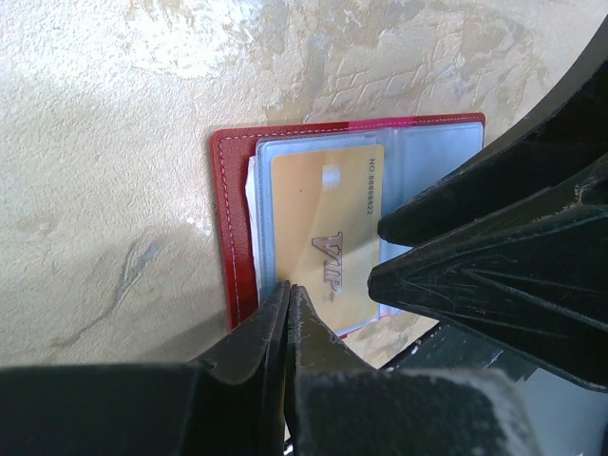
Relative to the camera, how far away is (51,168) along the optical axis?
0.345ft

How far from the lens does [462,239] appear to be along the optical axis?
0.116 meters

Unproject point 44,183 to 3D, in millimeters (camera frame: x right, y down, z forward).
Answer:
(-76, -14, 105)

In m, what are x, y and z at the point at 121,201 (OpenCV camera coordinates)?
(-0.060, -0.009, 0.118)

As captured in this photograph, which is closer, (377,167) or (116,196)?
(116,196)

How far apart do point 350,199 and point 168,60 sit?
0.086 m

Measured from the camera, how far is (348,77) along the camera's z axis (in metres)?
0.156

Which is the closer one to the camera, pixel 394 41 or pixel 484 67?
pixel 394 41

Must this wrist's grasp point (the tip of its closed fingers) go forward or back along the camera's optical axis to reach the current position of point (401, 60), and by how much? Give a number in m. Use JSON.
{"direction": "forward", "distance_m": 0.022}

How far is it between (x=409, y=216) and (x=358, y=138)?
40mm

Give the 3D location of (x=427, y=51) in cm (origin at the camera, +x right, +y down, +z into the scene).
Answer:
(5.7, -8.7, 17.8)

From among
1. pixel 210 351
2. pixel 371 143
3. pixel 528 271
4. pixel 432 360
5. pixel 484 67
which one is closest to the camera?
pixel 210 351

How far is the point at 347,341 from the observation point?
0.194m

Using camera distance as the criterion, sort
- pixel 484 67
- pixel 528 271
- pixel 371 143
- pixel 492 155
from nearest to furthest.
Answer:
pixel 528 271
pixel 492 155
pixel 371 143
pixel 484 67

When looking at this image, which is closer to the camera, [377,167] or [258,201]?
[258,201]

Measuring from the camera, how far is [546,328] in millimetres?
121

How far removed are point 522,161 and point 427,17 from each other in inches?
3.42

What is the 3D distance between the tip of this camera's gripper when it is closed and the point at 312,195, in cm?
4.0

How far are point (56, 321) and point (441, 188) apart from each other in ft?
0.477

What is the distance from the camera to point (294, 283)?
6.14 inches

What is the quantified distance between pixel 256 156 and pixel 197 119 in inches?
0.96

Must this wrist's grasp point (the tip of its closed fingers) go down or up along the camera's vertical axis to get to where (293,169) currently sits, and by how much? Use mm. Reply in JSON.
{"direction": "up", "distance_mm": 48}

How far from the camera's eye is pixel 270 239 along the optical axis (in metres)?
0.146

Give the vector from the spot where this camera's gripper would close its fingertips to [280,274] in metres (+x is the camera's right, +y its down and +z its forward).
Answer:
(-0.004, -0.007, 0.003)

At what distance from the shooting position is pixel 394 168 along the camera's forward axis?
0.566ft

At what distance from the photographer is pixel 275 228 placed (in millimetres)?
146

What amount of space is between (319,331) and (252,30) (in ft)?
0.340
